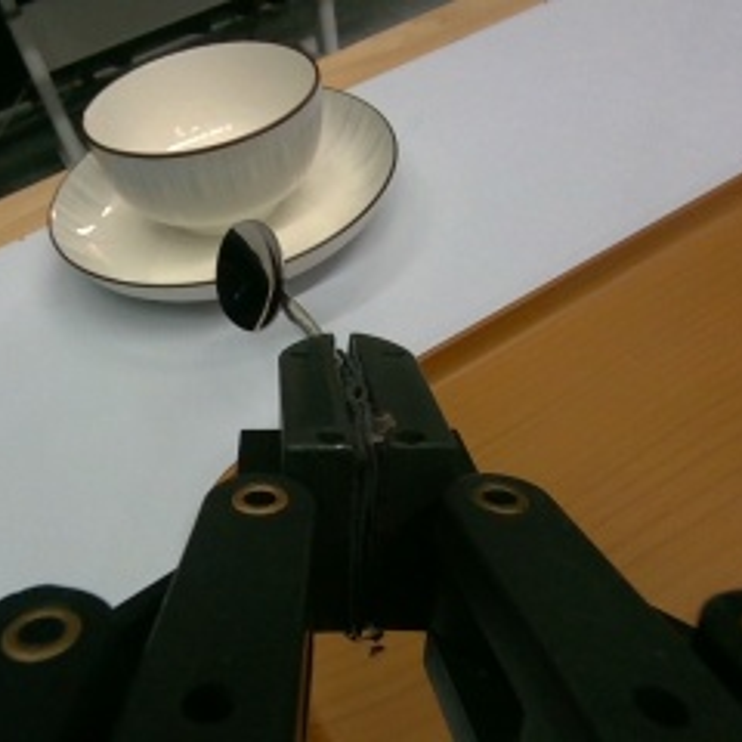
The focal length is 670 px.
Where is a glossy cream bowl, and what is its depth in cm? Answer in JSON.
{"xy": [202, 125], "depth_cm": 36.3}
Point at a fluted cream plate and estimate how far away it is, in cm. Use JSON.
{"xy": [149, 258], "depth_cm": 34.1}
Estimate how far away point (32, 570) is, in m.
0.246
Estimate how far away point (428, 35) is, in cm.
52.0
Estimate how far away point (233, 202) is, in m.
0.301
